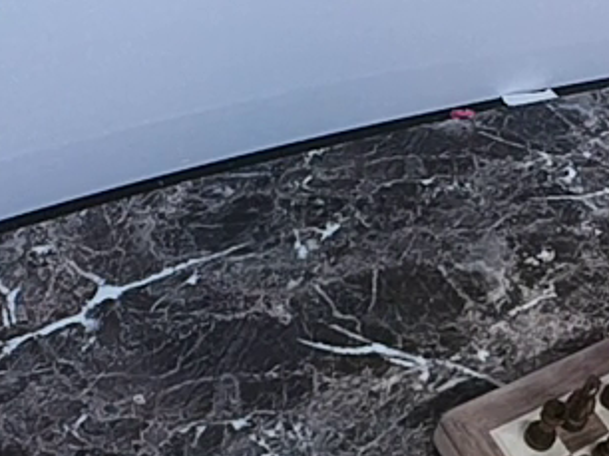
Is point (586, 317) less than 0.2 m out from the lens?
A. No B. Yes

A

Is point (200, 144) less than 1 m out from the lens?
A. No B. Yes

B

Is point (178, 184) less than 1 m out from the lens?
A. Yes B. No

A

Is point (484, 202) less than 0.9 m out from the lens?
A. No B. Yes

B

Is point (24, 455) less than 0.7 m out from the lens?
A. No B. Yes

B

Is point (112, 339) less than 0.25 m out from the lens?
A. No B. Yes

A

